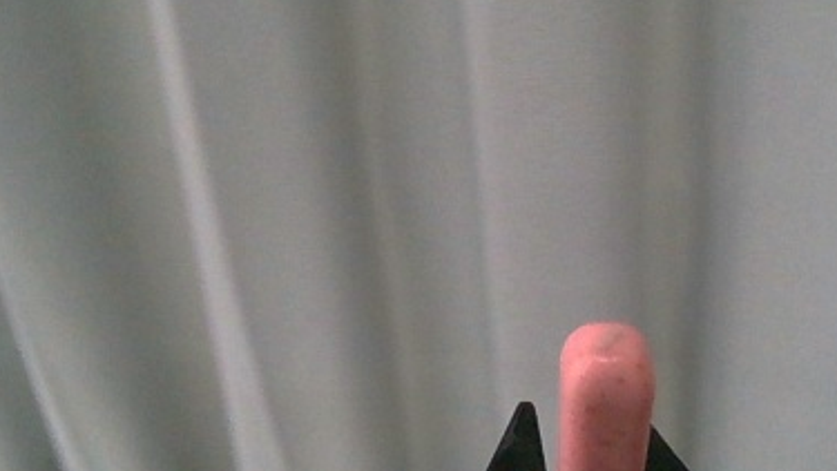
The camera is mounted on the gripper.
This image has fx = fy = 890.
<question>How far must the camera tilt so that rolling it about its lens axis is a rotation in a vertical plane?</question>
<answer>23°.</answer>
